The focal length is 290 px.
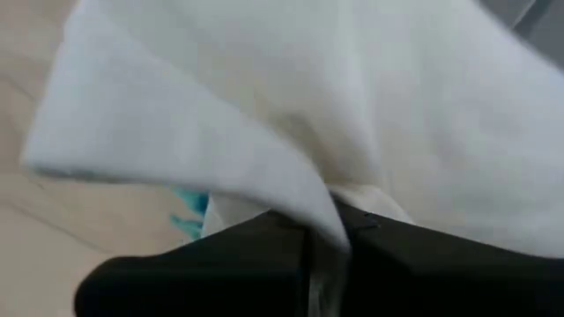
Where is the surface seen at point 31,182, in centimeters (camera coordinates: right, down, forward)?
(-17.5, 1.6, 19.7)

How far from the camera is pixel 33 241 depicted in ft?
0.672

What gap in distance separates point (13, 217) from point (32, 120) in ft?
0.235

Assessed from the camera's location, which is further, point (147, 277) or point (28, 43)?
point (28, 43)

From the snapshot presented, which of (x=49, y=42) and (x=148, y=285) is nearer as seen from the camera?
(x=148, y=285)

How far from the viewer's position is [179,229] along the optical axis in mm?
217

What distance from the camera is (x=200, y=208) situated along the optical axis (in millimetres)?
215

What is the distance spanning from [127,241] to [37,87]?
0.121 meters

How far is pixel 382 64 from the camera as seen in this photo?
185mm

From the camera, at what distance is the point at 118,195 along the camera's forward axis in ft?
0.679

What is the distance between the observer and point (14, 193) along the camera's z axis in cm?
19.8

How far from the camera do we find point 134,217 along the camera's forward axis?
8.32 inches

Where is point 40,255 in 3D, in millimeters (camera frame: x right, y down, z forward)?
(-177, 70, 207)

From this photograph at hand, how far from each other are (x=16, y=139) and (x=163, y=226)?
11.3cm

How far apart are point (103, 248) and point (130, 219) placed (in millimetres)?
31

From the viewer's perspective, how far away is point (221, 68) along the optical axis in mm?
183

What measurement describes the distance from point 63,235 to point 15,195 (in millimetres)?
42

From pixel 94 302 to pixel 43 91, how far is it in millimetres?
213

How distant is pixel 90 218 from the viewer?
0.680ft

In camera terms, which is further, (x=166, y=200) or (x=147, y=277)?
(x=166, y=200)

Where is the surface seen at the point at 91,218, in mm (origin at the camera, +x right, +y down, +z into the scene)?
(-140, 43, 207)
